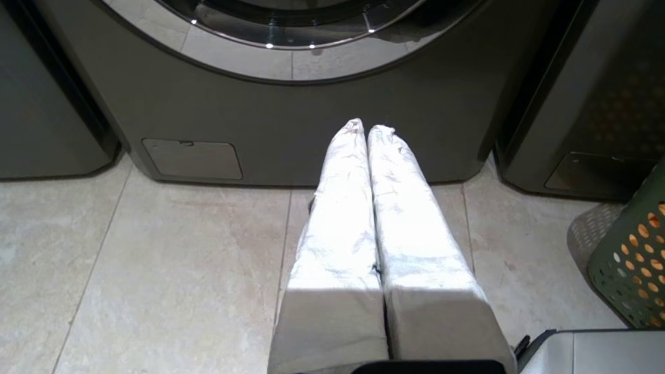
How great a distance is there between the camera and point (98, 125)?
818 millimetres

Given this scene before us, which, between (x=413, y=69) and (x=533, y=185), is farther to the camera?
(x=533, y=185)

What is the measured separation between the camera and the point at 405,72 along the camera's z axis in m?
0.62

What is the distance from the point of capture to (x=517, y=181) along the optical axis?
85.5cm

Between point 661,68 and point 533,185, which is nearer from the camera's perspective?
point 661,68

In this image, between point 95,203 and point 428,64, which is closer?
point 428,64

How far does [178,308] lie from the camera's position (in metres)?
0.75

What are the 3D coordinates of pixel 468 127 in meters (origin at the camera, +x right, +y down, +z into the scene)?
(0.223, -0.098, 0.732)

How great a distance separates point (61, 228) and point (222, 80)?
1.542 feet

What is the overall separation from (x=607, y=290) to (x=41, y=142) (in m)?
1.00

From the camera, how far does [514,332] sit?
0.73 metres

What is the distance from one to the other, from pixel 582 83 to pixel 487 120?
0.472ft

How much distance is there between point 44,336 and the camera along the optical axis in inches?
28.15

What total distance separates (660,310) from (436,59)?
0.48 metres

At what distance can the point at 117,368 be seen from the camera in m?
0.69

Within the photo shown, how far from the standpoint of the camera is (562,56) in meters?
0.62

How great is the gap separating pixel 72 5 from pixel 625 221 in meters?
0.81

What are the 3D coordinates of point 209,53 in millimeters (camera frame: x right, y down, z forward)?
(-161, -175, 571)

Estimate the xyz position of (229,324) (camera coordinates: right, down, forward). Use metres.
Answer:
(-0.169, 0.226, 0.732)

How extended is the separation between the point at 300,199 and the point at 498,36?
1.517 ft

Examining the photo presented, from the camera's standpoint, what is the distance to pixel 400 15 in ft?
1.74
